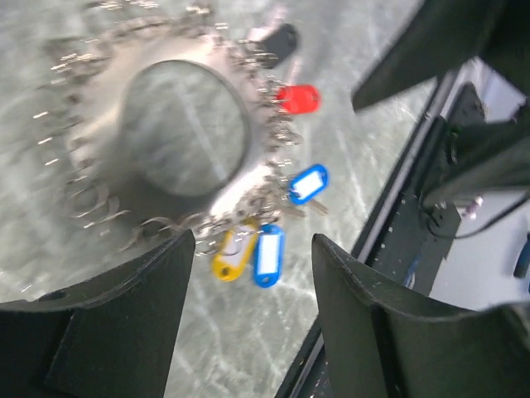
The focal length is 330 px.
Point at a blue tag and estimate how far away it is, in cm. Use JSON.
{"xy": [310, 182], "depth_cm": 27.1}
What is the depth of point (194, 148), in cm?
21.3
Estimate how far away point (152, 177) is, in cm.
19.8
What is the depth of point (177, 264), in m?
0.125
